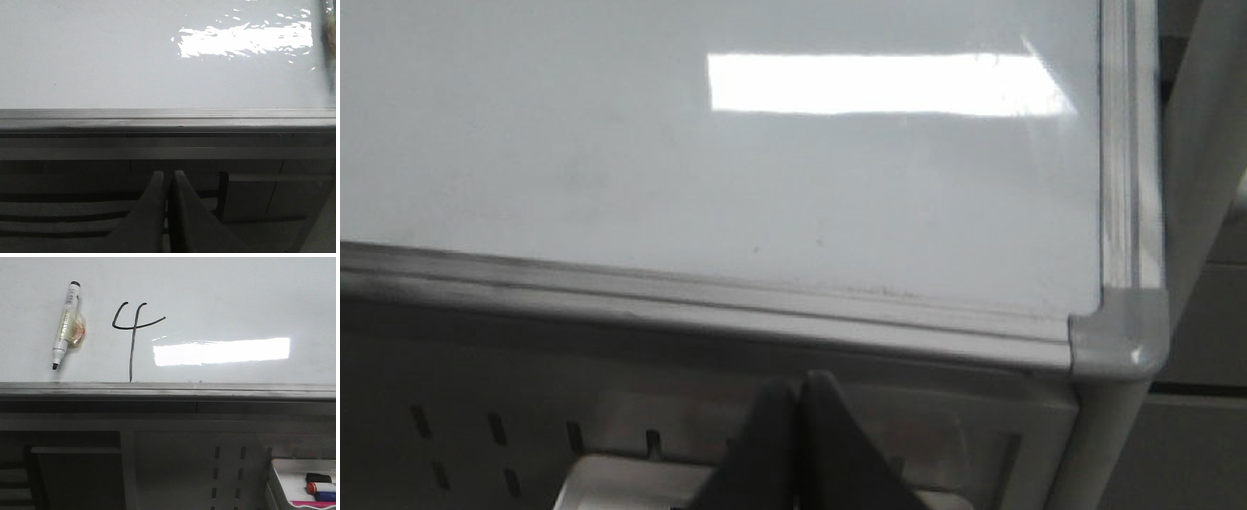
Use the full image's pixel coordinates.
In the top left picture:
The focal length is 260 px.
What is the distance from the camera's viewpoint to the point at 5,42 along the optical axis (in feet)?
0.797

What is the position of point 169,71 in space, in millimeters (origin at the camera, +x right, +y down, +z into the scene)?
(1, -41, 240)

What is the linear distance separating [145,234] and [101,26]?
0.221 meters

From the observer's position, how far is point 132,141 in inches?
8.99

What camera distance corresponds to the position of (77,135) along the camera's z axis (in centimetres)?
22.8

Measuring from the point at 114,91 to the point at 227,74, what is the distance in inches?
4.13

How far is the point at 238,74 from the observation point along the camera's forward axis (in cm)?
23.9

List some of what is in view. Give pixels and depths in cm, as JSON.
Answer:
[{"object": "ledge", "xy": [168, 120], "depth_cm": 23.2}]

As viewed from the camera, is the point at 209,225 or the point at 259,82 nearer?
the point at 209,225

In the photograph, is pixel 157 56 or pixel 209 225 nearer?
pixel 209 225

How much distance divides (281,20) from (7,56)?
0.259 m

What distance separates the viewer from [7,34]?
0.244 meters

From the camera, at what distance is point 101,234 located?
35.9 cm

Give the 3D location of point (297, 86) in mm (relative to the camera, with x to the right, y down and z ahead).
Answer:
(117, -26, 236)

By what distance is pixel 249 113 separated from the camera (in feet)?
0.761

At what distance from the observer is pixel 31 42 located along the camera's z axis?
0.243m

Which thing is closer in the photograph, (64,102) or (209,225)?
(209,225)

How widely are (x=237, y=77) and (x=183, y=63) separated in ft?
0.169
